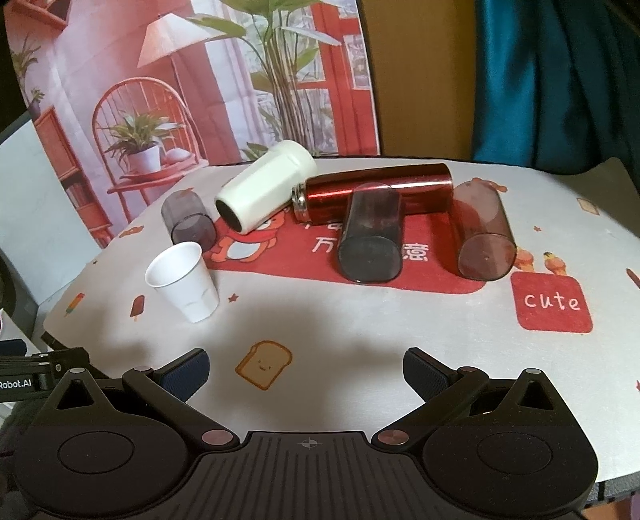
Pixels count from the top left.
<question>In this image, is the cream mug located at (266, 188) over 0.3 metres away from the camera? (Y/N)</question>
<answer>Y</answer>
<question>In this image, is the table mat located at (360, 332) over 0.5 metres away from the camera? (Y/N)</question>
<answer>N</answer>
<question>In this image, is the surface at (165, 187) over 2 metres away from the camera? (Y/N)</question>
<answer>N</answer>
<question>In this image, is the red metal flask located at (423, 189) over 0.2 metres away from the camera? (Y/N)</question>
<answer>Y</answer>
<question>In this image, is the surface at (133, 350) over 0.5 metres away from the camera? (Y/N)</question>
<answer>N</answer>
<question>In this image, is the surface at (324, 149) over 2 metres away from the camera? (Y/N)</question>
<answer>N</answer>
